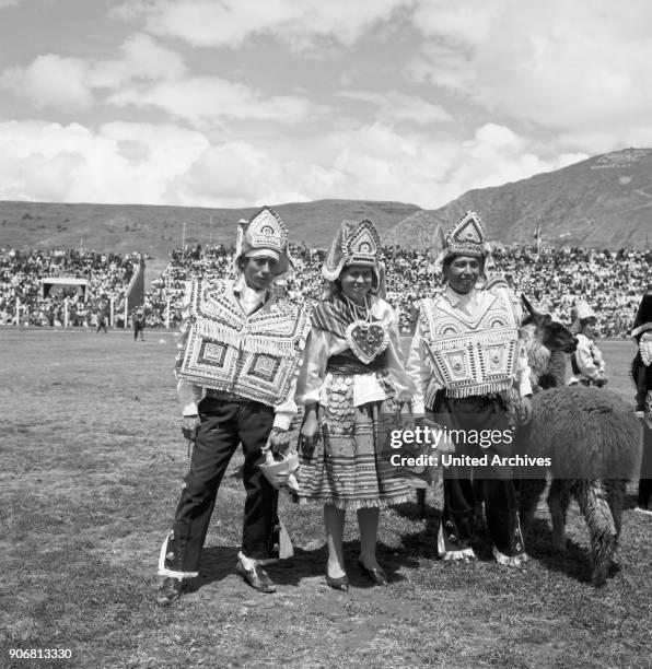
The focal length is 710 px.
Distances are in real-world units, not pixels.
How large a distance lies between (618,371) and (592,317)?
15.5 meters

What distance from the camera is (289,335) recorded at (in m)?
4.50

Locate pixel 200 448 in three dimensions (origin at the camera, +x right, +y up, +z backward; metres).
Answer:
(-0.77, -0.71, -4.39)

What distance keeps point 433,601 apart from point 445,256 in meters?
2.33

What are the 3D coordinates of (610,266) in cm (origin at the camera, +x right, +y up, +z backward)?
(2133, 512, -5309)

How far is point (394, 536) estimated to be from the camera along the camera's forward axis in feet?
18.6

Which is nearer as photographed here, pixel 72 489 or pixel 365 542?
pixel 365 542

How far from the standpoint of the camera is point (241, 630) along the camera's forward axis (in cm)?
386

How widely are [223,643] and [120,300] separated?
1818 inches

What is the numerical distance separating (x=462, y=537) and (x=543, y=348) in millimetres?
1907

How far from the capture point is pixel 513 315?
16.8ft

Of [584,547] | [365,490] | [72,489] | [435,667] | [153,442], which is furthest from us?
[153,442]

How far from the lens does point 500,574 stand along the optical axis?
15.8 ft

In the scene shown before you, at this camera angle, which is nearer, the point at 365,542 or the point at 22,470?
the point at 365,542

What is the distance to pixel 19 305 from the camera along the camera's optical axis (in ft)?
146

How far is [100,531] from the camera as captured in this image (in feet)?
18.3

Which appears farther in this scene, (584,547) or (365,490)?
(584,547)

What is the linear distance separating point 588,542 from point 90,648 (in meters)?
3.83

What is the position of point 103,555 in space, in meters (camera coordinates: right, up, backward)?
(-1.58, -1.57, -5.02)

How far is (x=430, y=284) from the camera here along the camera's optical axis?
161 feet

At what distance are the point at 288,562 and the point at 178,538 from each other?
1.05 meters

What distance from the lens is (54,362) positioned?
20750 mm

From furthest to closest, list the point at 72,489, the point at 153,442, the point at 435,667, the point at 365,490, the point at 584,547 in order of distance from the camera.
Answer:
the point at 153,442, the point at 72,489, the point at 584,547, the point at 365,490, the point at 435,667
